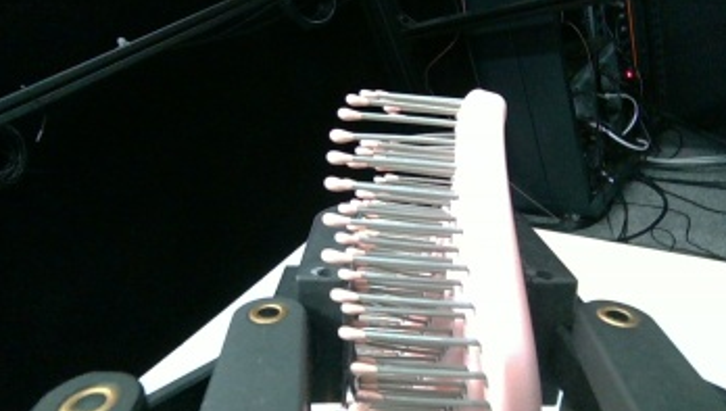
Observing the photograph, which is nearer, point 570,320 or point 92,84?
point 570,320

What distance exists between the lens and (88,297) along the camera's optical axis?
0.95 metres

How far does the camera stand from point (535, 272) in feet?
0.26

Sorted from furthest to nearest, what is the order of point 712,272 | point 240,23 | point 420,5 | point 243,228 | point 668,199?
1. point 668,199
2. point 420,5
3. point 243,228
4. point 240,23
5. point 712,272

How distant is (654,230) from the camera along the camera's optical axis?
1.33 meters

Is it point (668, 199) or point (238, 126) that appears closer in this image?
point (238, 126)

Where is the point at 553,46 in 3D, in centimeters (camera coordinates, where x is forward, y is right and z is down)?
(112.8, 48.0, -39.9)

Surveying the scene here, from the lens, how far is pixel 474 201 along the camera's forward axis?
0.253 feet

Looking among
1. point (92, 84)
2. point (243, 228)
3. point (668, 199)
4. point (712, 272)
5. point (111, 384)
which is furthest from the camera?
point (668, 199)

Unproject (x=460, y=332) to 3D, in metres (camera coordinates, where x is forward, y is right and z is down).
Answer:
(0.077, 0.017, 0.022)

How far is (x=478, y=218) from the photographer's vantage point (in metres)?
0.08

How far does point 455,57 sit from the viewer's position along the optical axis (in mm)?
1260

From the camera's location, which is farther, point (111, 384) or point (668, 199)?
point (668, 199)

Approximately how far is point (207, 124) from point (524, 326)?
1.07 m

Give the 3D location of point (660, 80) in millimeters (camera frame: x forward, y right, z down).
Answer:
(1530, 1021, -430)

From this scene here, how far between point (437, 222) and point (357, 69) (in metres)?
1.26

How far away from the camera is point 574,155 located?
50.10 inches

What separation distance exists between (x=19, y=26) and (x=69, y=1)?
0.10 meters

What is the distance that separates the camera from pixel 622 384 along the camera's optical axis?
58 mm

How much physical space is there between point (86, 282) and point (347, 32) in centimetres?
88.1

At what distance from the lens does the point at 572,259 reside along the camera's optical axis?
0.42 metres

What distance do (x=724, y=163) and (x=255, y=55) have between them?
148.5 centimetres

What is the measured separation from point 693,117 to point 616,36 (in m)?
0.37
